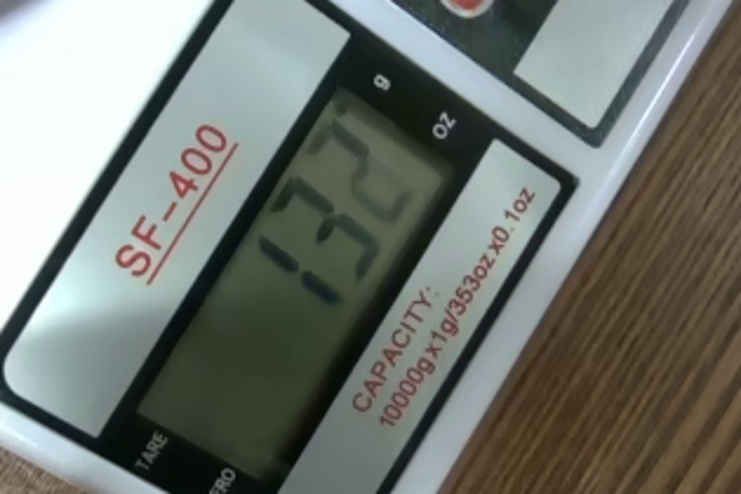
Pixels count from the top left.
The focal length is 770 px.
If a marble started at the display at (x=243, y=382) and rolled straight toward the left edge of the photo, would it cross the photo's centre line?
No.
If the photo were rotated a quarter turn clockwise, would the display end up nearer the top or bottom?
Top.
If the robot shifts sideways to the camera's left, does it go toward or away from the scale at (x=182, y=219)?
Toward.
